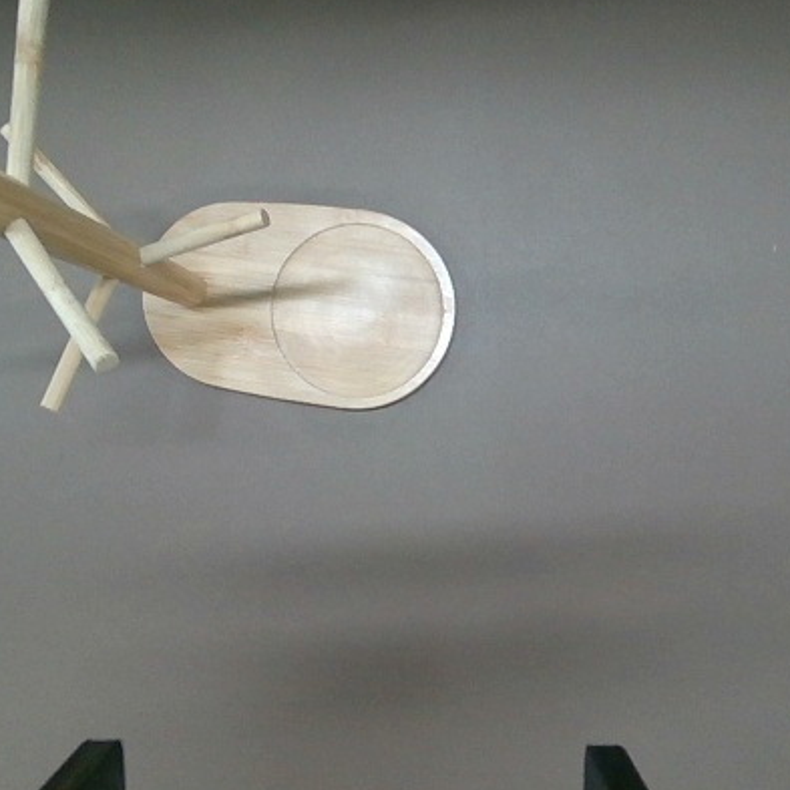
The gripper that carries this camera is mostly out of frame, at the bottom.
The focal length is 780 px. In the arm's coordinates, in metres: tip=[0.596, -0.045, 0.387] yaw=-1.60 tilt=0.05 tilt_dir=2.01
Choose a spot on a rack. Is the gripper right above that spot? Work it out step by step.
Rack: at (300, 308)
Spot straight below the gripper: (417, 491)
Gap right in the picture ≈ -0.080 m
Gap up in the picture ≈ 0.129 m
Picture right, in the arm's axes = (cos(yaw), sin(yaw)) = (cos(-1.60), sin(-1.60)) = (-0.029, -1.000)
Picture up, in the arm's axes = (-sin(yaw), cos(yaw)) = (1.000, -0.029)
Move = gap right × picture right + gap up × picture up = -0.080 × (-0.029, -1.000) + 0.129 × (1.000, -0.029) = (0.131, 0.076) m
Target = tip + move = (0.596, -0.045) + (0.131, 0.076) = (0.727, 0.031) m
Length of the move = √(0.131² + 0.076²) = 0.151 m
Lined up (within 0.02 m)? 0.151 ≥ 0.02, so no
